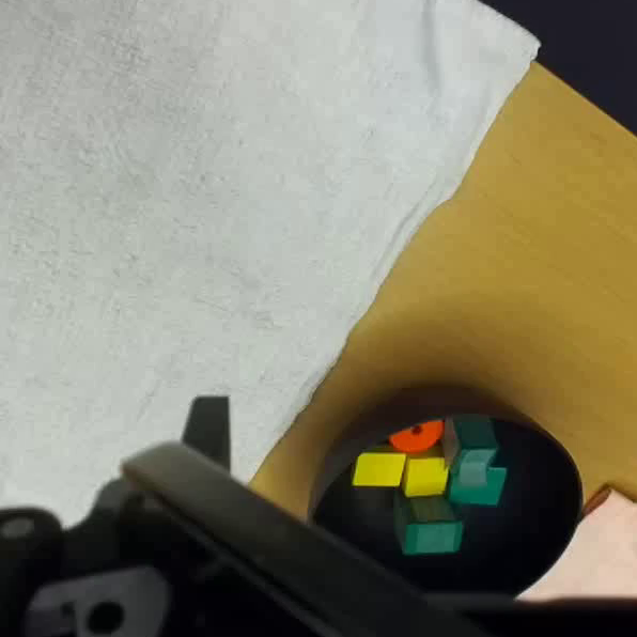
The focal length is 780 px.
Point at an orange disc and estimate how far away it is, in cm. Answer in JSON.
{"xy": [412, 440], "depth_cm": 50.2}
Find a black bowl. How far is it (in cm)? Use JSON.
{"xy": [516, 533], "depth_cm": 53.1}
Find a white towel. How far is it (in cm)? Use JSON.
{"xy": [36, 165], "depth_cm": 40.6}
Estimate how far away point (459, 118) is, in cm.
41.9
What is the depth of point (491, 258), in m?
0.463
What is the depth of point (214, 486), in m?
0.108
